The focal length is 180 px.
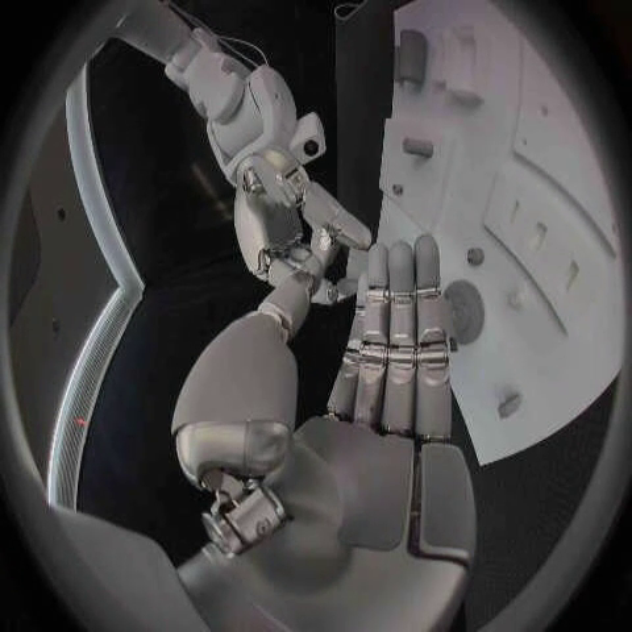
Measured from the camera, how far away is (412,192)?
21.5cm

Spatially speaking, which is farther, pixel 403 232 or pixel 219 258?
pixel 219 258

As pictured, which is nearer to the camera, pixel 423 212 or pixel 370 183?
pixel 423 212

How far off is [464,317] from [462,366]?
0.060 metres

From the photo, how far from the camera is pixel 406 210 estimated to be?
0.241 meters

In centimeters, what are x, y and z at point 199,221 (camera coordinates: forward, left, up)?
(113.5, 92.2, 57.6)

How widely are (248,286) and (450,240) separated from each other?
119.1cm

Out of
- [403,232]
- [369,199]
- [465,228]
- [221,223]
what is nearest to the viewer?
[465,228]

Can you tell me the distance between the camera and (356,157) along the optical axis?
1.329 ft

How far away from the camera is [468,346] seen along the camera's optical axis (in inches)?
6.92

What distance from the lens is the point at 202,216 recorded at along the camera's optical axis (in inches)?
44.07

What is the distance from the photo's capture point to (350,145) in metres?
0.415

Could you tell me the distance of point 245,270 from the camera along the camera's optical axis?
1273 millimetres

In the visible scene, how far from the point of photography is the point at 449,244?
0.600 feet

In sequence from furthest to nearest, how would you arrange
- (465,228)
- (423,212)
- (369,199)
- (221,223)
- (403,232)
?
(221,223) → (369,199) → (403,232) → (423,212) → (465,228)

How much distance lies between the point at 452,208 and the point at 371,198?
9.75 inches

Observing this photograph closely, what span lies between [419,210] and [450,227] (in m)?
0.055

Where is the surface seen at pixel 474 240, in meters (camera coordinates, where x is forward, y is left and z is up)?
(0.143, -0.165, 0.064)

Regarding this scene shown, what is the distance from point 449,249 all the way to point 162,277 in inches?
78.11

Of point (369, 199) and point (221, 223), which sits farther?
point (221, 223)

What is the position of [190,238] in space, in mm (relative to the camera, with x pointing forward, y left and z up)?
(1195, 1051, 498)

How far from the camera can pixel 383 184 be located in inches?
11.10

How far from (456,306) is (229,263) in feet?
5.084
